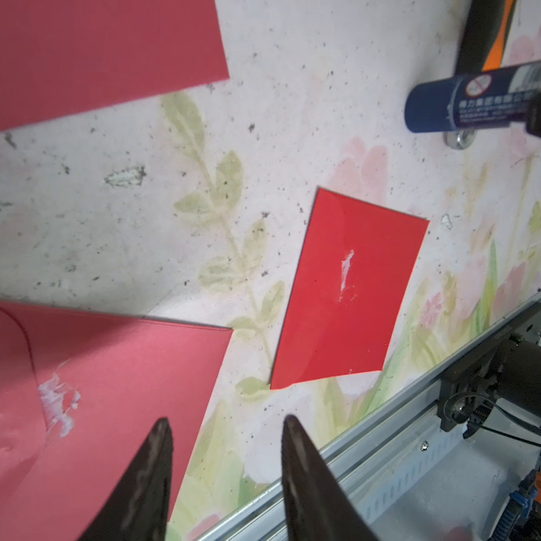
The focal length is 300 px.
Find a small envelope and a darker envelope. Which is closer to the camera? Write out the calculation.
Small envelope: at (348, 291), depth ≈ 19.1 cm
Darker envelope: at (62, 398), depth ≈ 12.3 cm
Depths: 12.3 < 19.1
Closer to the camera: darker envelope
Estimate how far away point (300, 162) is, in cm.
14.9
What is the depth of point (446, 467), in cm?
35.2
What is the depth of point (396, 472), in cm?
28.7
